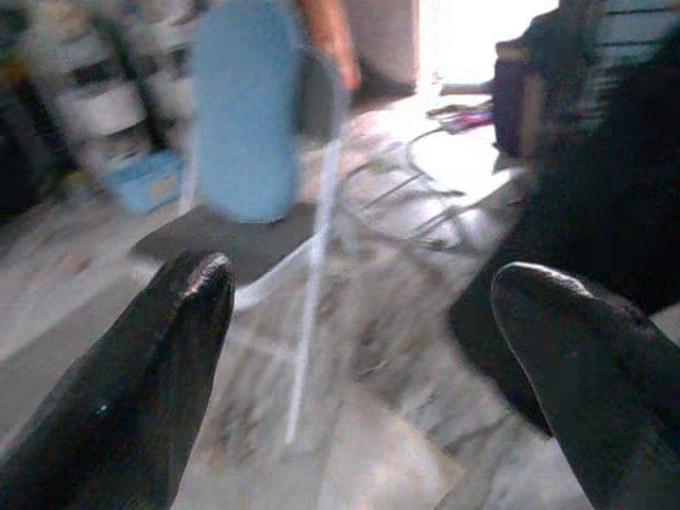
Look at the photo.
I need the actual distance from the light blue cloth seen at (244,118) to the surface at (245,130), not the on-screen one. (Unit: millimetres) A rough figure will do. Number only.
23
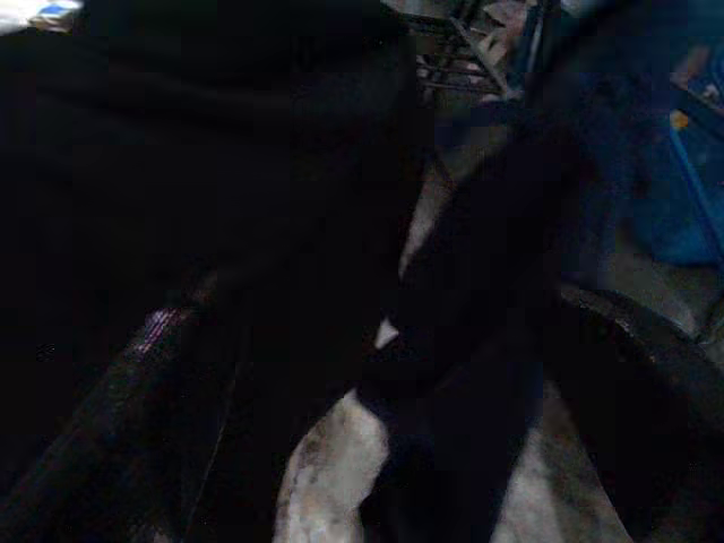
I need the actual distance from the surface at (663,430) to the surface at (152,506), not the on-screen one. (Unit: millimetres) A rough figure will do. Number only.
70
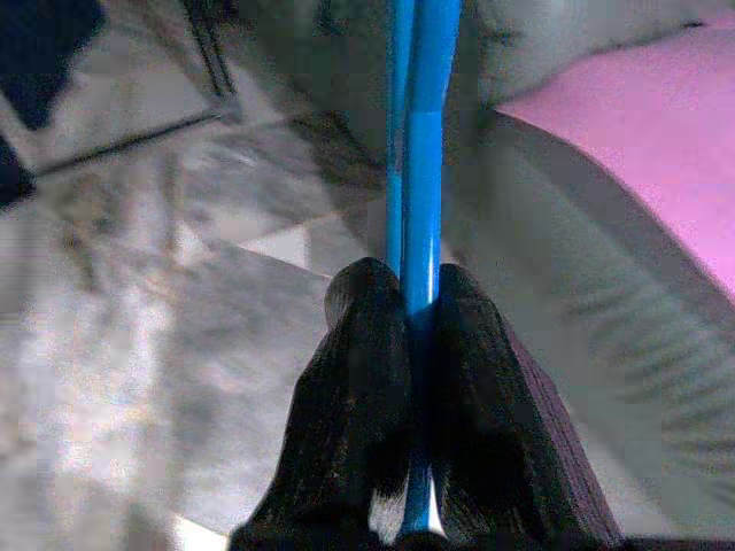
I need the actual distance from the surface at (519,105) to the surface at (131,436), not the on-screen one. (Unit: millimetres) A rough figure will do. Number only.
717
